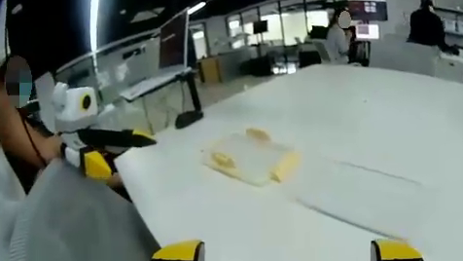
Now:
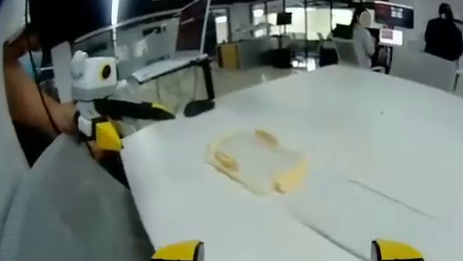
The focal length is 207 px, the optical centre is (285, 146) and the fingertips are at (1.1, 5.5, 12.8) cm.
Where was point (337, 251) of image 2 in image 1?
[337, 225]
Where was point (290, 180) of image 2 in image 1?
[285, 169]
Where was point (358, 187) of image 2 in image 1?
[351, 168]
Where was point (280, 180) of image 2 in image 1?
[276, 171]
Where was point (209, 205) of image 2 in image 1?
[211, 202]
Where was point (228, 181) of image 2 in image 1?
[226, 178]
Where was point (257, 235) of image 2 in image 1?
[260, 221]
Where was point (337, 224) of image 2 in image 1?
[334, 202]
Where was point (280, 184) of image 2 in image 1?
[277, 174]
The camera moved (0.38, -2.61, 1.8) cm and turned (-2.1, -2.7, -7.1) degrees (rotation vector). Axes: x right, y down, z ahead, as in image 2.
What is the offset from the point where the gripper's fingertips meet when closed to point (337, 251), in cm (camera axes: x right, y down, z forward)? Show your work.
Same point in image 1: (337, 225)
Lens distortion: too large to triangulate
Depth ≈ 21.0 cm
Right of the camera ≈ 5.9 cm
Down from the camera ≈ 12.1 cm
Offset = (right, down, depth) - fingertips = (5.9, 12.1, 21.0) - (1.1, 5.5, 12.8) = (4.8, 6.6, 8.2) cm
Would closing now pinch that exact spot? no
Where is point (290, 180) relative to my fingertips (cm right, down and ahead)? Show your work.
Same point in image 1: (285, 169)
Lens distortion: small
Corrected for the turn = (285, 169) rotated by (2.1, 2.7, 7.1) degrees = (292, 162)
Parallax in y = 162 - 180 = -18 px
Pixels from centre = 162 - 146 = 16 px
Depth = (focal length × move down - pixels from centre × move ahead) / parallax = (207 × (-2.61) - 16 × 1.8) / (-18) = (-540.27 - 28.8) / (-18) = -569.07 / (-18) = 31.6 cm
Right of the camera = (x - centre x) × depth / focal length = (290 - 285) × 31.6 / 207 = 0.8 cm
Down from the camera = (y - centre y) × depth / focal length = (180 - 146) × 31.6 / 207 = 5.2 cm
Offset = (right, down, depth) - fingertips = (0.8, 5.2, 31.6) - (1.1, 5.5, 12.8) = (-0.3, -0.3, 18.8) cm
Would closing now pinch that exact spot? no
